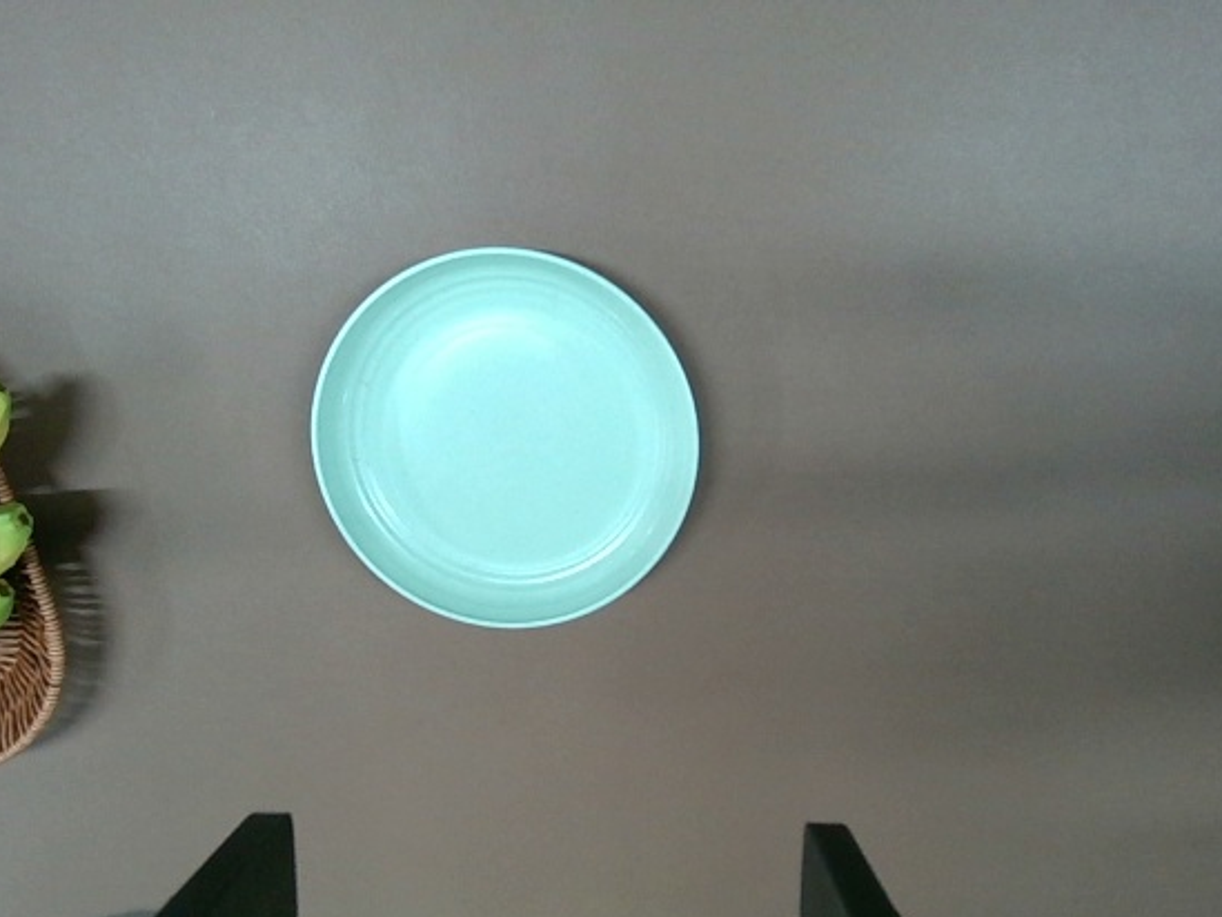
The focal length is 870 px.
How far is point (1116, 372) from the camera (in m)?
0.45
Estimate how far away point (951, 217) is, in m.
0.42
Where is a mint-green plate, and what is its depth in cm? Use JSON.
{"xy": [504, 435], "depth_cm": 46.2}
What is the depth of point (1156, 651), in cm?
50.0
